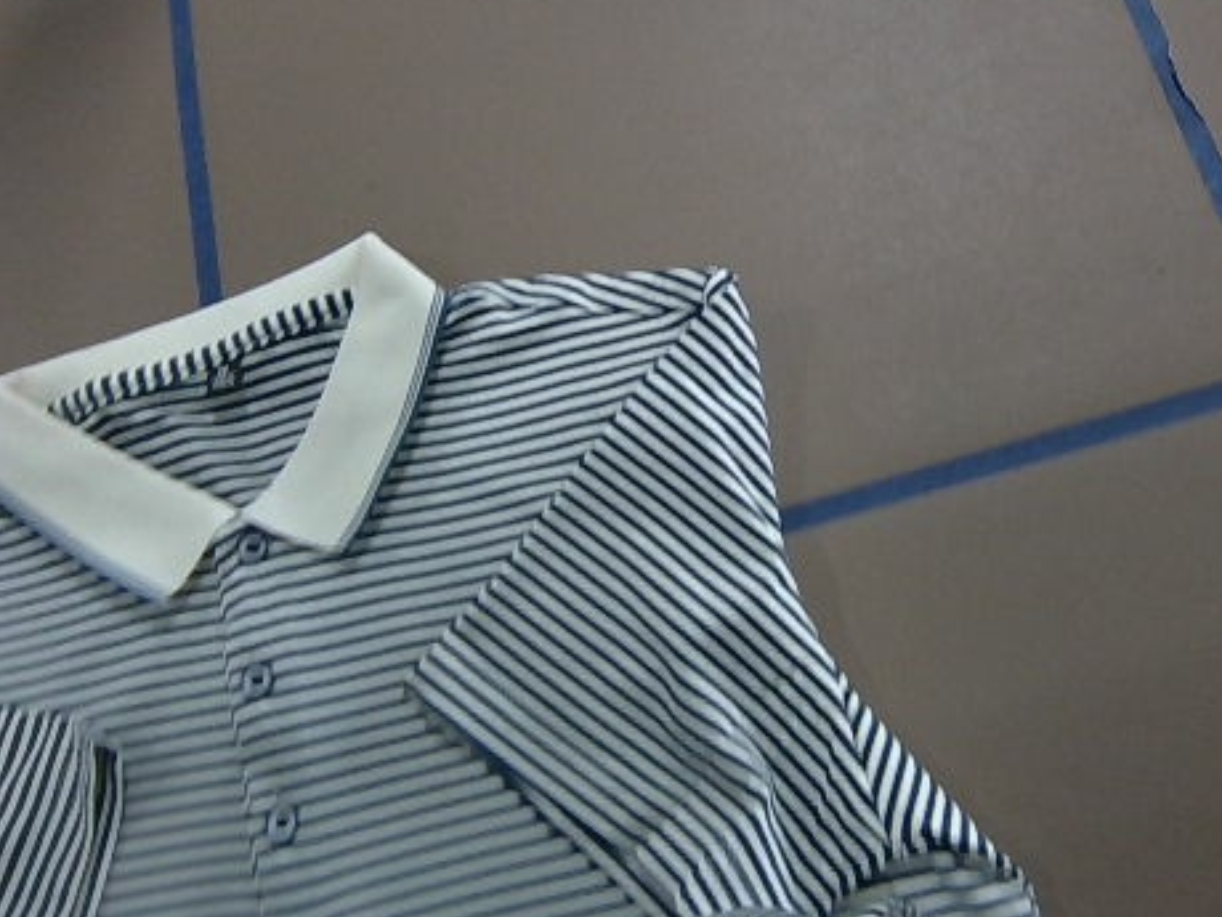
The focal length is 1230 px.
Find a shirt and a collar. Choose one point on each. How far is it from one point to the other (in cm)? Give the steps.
Shirt: at (378, 591), depth: about 45.5 cm
Collar: at (128, 519), depth: about 47.2 cm
Gap across the image: about 10.4 cm
Depth gap = 47.2 - 45.5 = 1.7 cm
Straight-line distance = sqrt(gap across the image^2 + depth gap^2) = sqrt(10.4^2 + 1.7^2) = 10.5 cm
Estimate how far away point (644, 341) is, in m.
0.48
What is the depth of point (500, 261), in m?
0.50
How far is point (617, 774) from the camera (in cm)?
41.9
